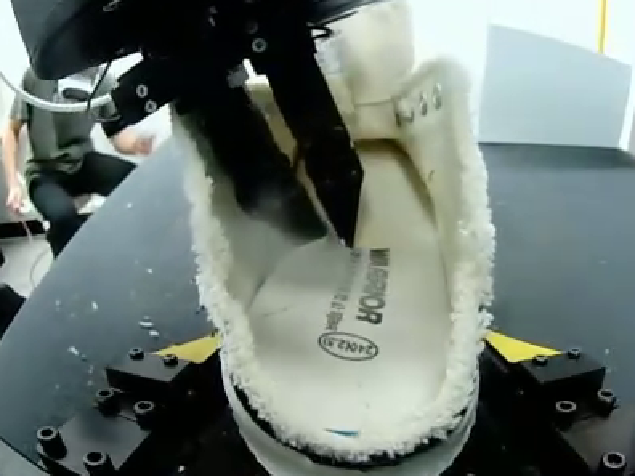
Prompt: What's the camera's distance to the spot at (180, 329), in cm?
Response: around 14 centimeters

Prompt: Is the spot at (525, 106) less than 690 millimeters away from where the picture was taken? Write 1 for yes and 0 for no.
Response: 1

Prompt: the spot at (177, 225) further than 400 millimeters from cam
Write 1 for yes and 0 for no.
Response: 0

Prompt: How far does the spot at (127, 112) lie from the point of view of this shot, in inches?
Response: around 5 inches

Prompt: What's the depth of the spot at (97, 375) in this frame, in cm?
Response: around 11 centimeters

